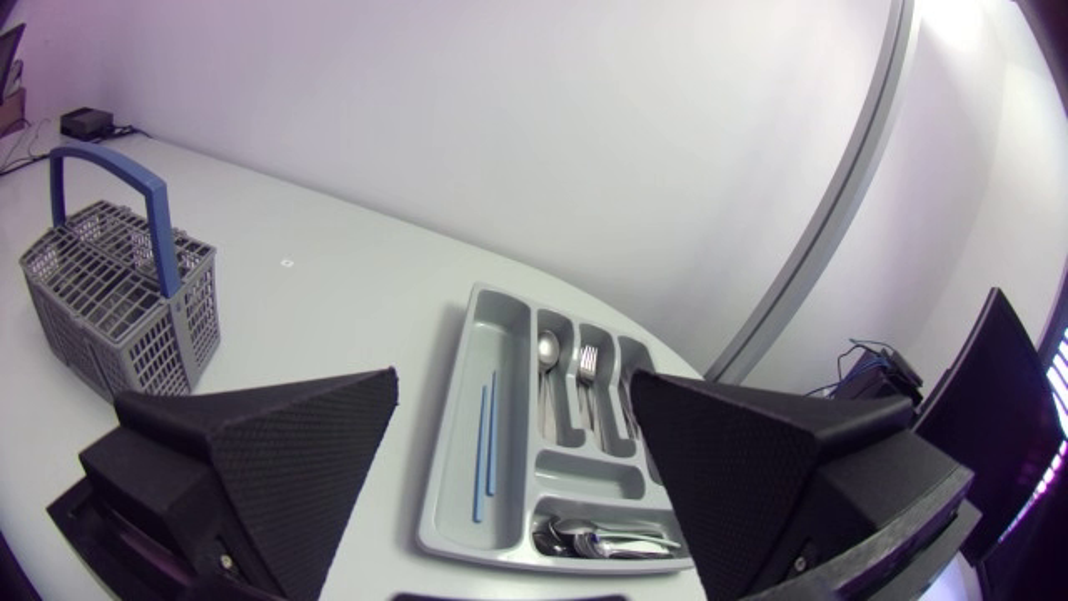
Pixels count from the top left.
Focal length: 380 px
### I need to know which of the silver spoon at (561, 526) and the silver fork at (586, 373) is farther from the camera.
the silver fork

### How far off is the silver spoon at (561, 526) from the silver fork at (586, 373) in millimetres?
248 millimeters

